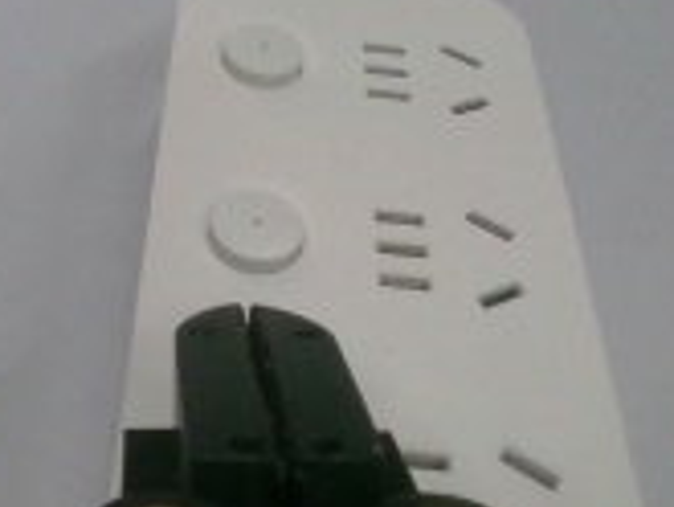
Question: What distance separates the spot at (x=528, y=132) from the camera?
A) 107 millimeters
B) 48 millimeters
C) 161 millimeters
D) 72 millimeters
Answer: C

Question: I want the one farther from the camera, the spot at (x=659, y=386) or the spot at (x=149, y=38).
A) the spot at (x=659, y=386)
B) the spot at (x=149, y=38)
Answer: B

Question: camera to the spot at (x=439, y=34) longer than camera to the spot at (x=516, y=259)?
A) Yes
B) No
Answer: A

